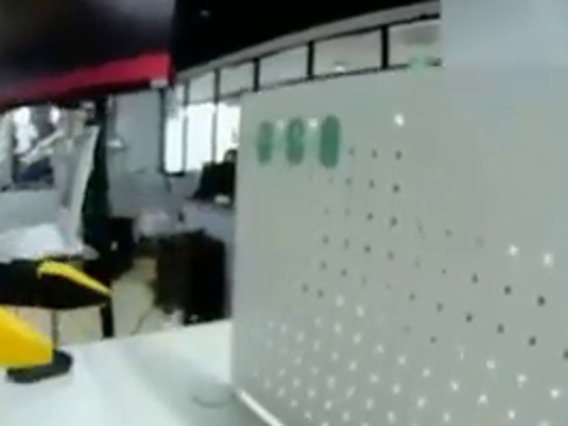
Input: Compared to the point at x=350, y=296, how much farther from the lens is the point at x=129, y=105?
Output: 4762 millimetres behind.
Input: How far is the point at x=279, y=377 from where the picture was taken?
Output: 467 millimetres.
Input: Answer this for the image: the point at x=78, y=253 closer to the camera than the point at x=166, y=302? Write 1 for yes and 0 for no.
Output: 1
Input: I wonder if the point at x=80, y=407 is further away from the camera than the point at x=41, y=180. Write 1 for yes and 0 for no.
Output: 0
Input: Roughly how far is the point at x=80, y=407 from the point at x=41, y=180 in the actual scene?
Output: My estimate is 4336 millimetres.
